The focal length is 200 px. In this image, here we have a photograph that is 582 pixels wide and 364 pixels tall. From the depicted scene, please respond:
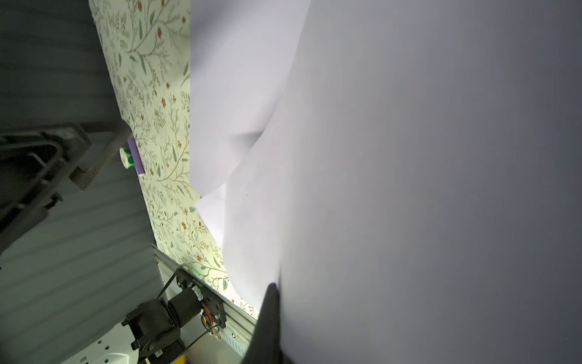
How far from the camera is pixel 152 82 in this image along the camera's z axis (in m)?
0.40

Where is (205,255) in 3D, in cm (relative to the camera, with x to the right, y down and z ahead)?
(-16.5, 15.3, 43.6)

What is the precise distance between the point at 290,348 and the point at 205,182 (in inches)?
12.95

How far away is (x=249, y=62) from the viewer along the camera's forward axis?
0.743ft

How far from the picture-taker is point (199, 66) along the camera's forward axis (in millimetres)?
287

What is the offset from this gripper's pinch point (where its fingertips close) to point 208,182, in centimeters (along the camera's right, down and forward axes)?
(-12.7, -4.4, 25.4)

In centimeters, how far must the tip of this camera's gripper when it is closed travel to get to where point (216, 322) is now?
46.0

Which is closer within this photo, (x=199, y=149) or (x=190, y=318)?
(x=199, y=149)

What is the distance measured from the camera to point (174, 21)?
0.30 meters

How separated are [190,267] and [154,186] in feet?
0.70

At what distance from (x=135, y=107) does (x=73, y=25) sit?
0.872 ft

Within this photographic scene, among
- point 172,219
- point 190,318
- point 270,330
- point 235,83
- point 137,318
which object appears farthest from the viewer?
point 172,219

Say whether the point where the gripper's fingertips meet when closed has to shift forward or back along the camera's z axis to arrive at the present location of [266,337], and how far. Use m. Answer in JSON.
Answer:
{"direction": "back", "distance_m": 0.031}

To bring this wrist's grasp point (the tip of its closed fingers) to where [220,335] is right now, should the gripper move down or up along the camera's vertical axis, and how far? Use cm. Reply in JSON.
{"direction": "down", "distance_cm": 29.1}

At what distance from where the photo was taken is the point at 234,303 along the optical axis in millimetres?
402

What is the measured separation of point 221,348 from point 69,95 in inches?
27.60

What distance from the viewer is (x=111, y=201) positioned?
23.31 inches

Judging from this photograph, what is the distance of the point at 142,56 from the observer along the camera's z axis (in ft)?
1.30

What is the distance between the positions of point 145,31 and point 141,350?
0.53m

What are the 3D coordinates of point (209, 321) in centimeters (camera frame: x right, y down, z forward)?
(-16.4, 30.2, 46.2)

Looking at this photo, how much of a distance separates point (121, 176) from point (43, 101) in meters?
0.23

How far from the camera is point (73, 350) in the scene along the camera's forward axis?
55.4 cm

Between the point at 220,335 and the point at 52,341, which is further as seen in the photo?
the point at 52,341

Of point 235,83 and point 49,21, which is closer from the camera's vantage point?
point 235,83

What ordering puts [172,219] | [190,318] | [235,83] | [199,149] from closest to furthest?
[235,83] → [199,149] → [190,318] → [172,219]

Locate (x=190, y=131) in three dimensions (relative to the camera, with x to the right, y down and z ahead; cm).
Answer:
(-15.6, -7.5, 34.6)

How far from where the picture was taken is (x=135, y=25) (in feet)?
1.25
